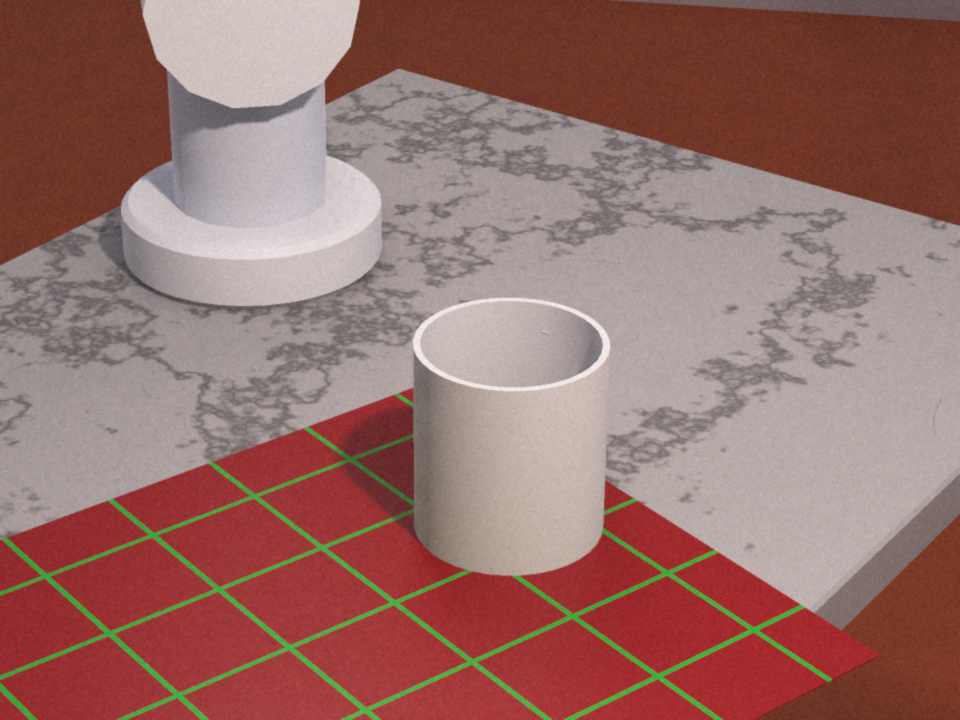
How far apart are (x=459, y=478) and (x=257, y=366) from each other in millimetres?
214

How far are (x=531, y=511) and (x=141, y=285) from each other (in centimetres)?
34.4

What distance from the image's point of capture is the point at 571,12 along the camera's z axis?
4.24 m

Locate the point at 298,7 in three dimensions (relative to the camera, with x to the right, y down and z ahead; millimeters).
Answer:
(-90, -176, 1200)

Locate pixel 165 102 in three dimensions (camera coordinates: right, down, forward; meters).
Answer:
(-0.505, -0.413, 3.865)

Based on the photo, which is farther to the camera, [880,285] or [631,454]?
[880,285]

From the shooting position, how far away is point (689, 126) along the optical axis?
379.8cm

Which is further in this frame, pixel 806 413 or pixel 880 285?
pixel 880 285

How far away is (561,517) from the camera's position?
104.0 centimetres

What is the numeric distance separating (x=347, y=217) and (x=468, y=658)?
1.179ft

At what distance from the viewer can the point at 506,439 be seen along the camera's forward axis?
101.4 cm

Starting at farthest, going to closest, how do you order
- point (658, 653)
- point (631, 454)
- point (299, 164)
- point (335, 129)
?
1. point (335, 129)
2. point (299, 164)
3. point (631, 454)
4. point (658, 653)

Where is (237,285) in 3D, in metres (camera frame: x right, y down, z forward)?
(-0.126, -0.039, 1.255)

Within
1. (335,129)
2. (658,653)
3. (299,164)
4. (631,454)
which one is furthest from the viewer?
(335,129)

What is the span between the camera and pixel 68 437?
1148 mm

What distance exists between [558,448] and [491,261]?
31.2cm

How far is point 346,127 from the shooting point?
1480 mm

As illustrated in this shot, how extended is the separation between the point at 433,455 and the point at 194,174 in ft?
0.98

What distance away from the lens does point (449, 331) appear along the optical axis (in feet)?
3.51

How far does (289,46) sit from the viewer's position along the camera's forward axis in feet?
3.97

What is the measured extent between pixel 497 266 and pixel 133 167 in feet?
7.87

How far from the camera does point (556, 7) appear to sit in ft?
13.98
